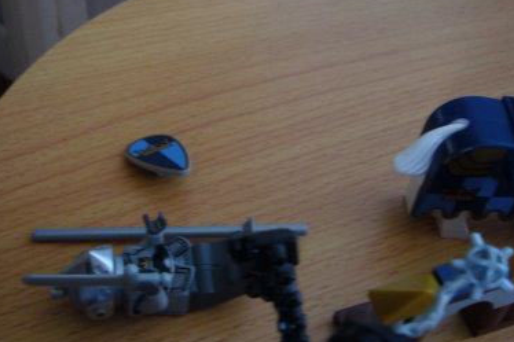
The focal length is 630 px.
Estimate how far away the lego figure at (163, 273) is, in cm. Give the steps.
Edges: (26, 275), (296, 263)
True span ≈ 6.5 cm
Span in pixels = √((296 − 26)² + (275 − 263)²) = 270 px
Depth = focal length × true span / span in pixels = 630 × 6.5 / 270 = 15.2 cm
